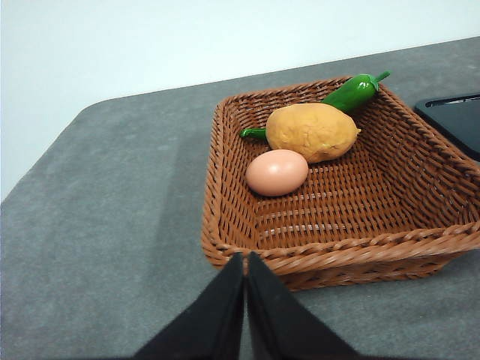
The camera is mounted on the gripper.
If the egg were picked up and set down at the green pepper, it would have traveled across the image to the right.
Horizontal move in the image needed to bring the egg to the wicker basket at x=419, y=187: right.
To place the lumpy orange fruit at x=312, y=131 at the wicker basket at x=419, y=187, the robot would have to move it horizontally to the right in the image.
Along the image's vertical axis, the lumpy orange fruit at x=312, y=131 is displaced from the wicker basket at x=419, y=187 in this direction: up.
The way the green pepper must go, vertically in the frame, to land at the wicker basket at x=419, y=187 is down.
